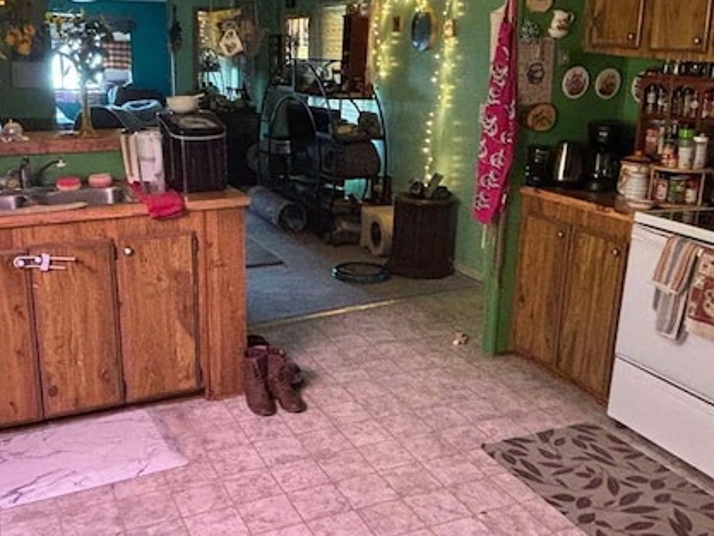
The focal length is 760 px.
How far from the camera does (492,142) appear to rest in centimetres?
365

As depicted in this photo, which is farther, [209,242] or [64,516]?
[209,242]

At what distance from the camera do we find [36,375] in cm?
306

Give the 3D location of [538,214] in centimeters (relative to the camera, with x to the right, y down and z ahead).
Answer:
(88, -26, 371)

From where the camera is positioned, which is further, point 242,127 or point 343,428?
point 242,127

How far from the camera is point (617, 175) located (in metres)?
3.74

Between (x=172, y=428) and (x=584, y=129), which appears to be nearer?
(x=172, y=428)

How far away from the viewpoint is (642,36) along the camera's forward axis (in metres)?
3.41

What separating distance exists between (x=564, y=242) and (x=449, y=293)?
1.52 meters

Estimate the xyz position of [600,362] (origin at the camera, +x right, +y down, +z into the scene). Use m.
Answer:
(1.08, 0.42, 3.42)

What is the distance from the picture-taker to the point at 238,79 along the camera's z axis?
907cm

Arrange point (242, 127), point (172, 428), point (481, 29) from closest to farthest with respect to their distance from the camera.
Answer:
point (172, 428) < point (481, 29) < point (242, 127)

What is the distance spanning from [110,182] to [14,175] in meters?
0.40

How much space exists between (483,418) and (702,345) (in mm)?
955

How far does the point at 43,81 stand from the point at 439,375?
602 centimetres

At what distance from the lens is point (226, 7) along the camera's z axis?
27.7ft

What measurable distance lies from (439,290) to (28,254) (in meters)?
2.82

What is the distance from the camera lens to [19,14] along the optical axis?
7.30 m

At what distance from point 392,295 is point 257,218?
2411 mm

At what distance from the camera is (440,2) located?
210 inches

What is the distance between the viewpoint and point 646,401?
10.2 feet

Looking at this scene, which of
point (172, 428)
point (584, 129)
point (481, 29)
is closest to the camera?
point (172, 428)

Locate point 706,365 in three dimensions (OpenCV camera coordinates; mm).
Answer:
(1273, 355, 2825)
